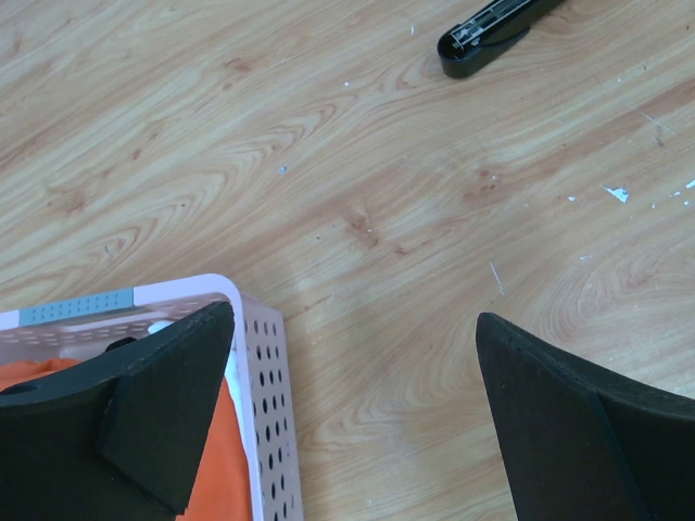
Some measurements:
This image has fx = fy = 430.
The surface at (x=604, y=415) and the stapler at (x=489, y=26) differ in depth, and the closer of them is the surface at (x=604, y=415).
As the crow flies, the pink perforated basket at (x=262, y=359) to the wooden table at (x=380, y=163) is 0.161 m.
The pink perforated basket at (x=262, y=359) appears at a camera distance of 0.247 m.
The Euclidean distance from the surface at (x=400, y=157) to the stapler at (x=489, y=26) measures 0.104 m.
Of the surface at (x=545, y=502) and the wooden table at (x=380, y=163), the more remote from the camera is the wooden table at (x=380, y=163).
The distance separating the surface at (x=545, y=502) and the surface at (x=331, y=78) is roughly 0.316 m.
